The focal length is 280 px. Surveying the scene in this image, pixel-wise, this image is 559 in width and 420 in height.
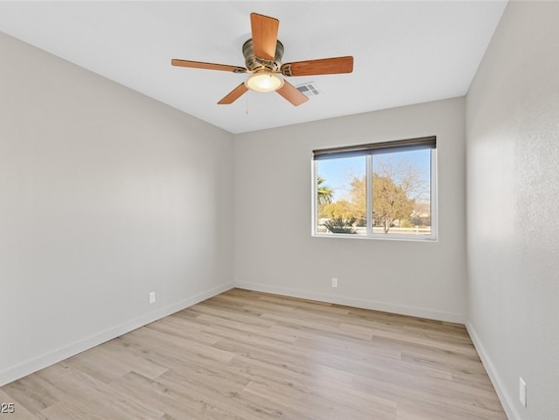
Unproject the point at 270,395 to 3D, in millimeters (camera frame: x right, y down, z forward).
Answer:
(-62, 1262, 1870)

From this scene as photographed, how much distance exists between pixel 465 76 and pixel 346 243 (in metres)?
2.13

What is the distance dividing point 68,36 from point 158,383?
2613 millimetres

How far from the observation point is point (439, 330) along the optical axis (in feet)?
9.35

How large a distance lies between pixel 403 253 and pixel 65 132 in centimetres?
361

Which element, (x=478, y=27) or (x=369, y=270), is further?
(x=369, y=270)

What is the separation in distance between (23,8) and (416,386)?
12.0 ft

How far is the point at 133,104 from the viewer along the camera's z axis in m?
2.82

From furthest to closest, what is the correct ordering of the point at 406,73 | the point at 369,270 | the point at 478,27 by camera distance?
1. the point at 369,270
2. the point at 406,73
3. the point at 478,27

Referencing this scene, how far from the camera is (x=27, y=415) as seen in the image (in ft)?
5.42

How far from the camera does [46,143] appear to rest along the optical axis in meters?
2.15

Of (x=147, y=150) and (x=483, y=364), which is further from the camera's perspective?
(x=147, y=150)

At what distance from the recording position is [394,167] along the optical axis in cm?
346

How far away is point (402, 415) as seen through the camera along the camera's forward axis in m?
1.72

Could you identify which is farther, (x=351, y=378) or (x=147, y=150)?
(x=147, y=150)

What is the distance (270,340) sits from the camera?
8.61ft

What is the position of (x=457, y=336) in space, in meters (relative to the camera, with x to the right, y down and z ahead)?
(1.73, 1.23, 2.72)

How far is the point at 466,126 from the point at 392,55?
130 cm

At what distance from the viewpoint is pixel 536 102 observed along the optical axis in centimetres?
136

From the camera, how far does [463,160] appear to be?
9.82 feet

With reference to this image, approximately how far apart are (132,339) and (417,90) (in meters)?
3.77

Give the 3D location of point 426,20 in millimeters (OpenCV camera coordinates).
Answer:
(981, -1265, 1860)

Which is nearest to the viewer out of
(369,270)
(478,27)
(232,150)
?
(478,27)
